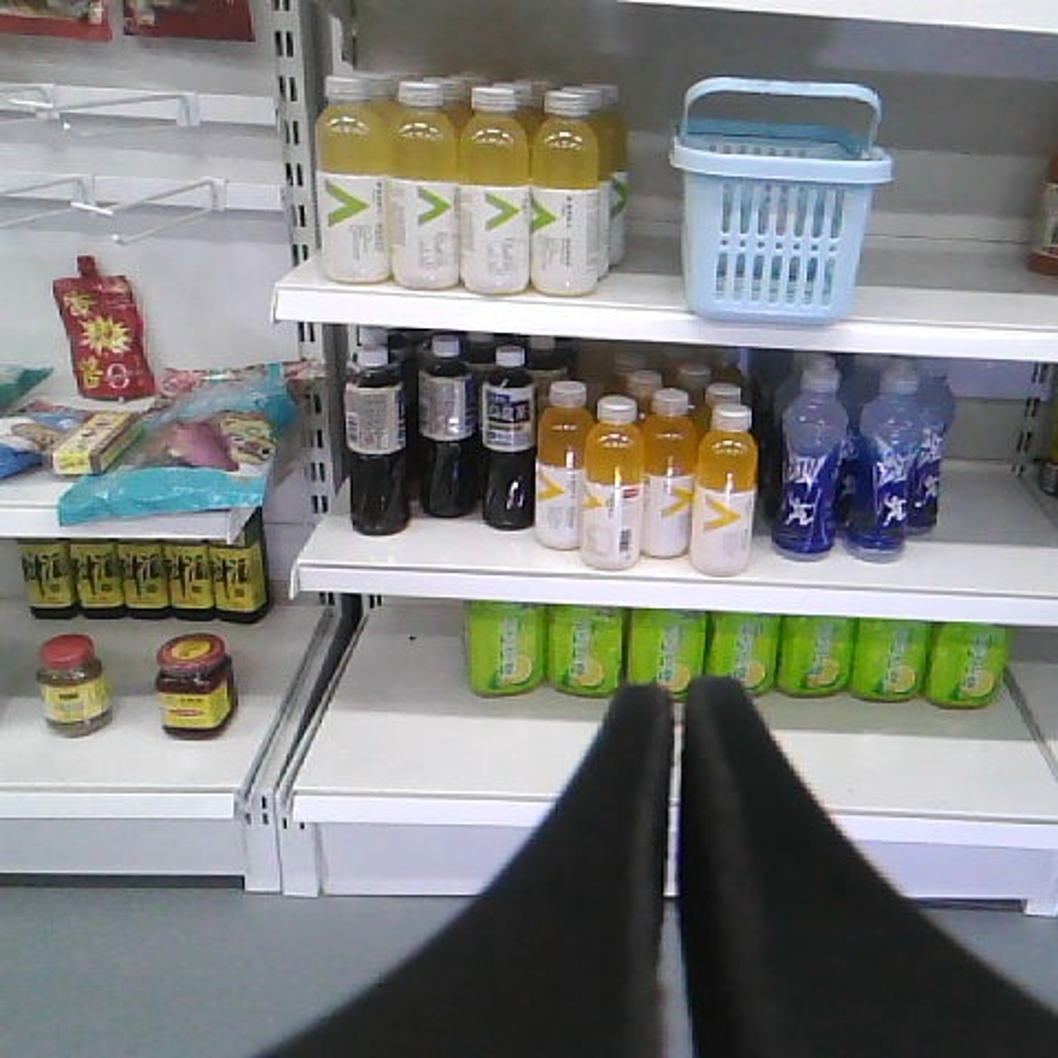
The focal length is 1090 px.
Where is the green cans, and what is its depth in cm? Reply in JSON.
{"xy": [739, 657], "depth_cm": 138.6}
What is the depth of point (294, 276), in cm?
105.7
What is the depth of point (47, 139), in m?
1.265
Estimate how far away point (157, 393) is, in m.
1.384
